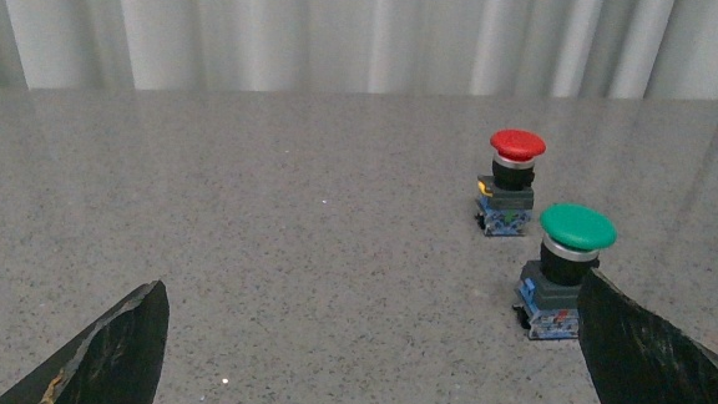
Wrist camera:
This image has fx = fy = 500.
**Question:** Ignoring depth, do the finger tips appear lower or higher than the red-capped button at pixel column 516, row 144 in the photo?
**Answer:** lower

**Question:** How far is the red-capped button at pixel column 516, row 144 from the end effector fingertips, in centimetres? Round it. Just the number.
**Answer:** 29

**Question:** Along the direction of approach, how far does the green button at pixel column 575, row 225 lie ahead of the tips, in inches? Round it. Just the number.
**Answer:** 5

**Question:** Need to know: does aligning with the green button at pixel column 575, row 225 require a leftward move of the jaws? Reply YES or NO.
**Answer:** NO

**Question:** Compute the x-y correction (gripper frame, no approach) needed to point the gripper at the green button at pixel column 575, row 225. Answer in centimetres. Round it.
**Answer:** right by 13, then down by 8

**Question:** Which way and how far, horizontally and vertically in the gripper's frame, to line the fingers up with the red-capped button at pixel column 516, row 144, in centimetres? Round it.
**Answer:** right by 13, then down by 8

